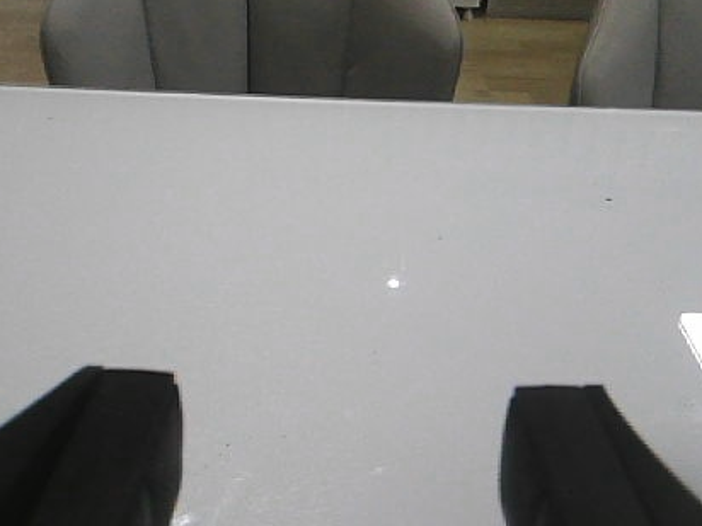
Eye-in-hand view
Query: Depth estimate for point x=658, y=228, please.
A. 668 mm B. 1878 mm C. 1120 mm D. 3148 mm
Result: A
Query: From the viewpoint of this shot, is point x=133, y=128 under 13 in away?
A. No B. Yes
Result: A
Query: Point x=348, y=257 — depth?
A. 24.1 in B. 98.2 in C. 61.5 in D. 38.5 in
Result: A
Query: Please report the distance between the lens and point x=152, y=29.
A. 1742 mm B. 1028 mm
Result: B
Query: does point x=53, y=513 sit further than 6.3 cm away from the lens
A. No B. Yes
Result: B
